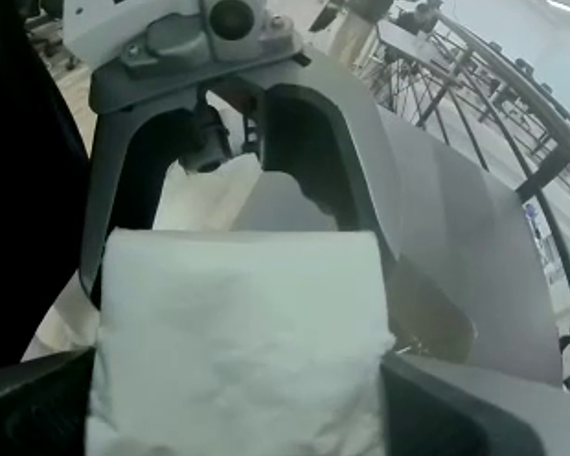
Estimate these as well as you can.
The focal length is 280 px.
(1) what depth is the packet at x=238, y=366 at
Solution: 7.5cm.
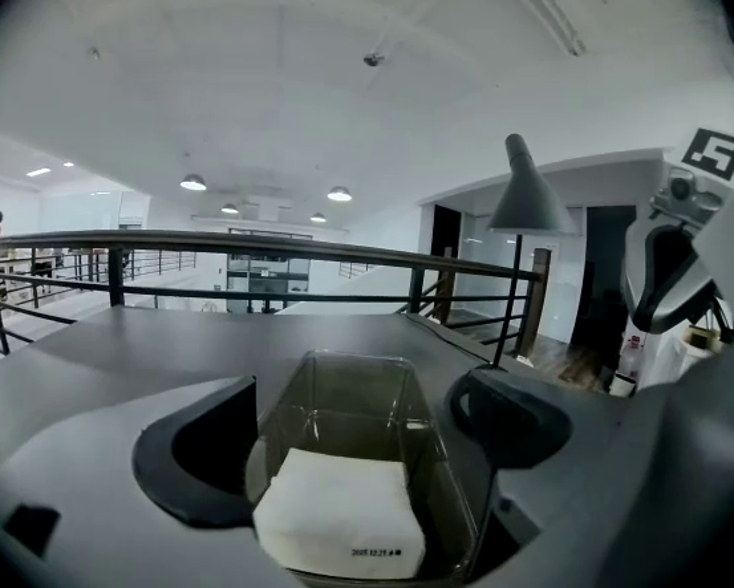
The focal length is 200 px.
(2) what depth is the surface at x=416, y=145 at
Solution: 315.0cm.
